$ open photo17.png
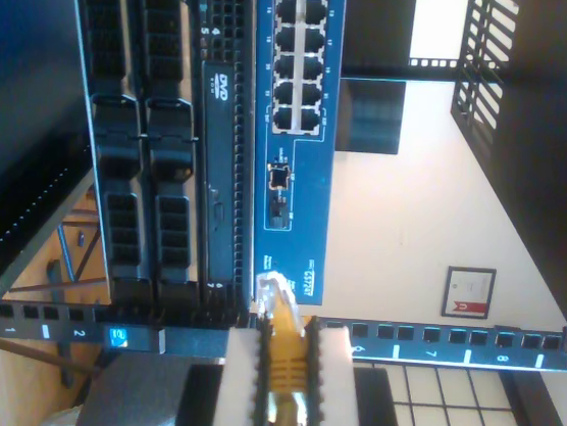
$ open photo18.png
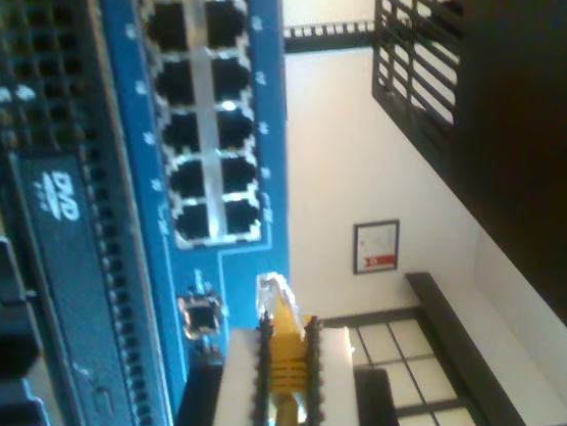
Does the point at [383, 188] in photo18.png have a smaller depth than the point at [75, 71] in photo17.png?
no

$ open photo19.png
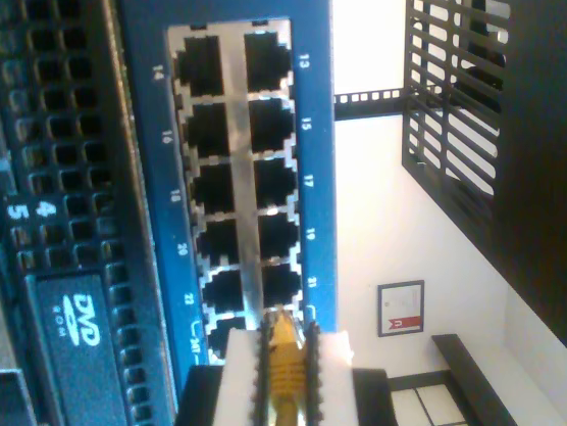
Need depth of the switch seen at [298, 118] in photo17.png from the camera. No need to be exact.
1 foot

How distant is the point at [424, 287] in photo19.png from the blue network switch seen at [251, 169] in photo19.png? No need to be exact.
10 feet

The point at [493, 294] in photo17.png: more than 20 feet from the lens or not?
no

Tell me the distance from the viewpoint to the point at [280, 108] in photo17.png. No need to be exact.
1 foot

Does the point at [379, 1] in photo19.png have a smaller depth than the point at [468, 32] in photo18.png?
no

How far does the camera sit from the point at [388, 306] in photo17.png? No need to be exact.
11 feet

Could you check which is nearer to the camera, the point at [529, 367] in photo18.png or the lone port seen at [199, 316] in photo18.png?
the lone port seen at [199, 316] in photo18.png

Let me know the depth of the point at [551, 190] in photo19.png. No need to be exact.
1 foot

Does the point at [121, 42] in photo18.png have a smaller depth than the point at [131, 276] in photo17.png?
yes

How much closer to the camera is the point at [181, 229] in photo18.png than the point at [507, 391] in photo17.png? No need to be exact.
10 feet

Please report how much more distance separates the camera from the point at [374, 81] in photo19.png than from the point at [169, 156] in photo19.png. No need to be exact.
8 feet

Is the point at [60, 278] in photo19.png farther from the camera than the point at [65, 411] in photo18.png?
no

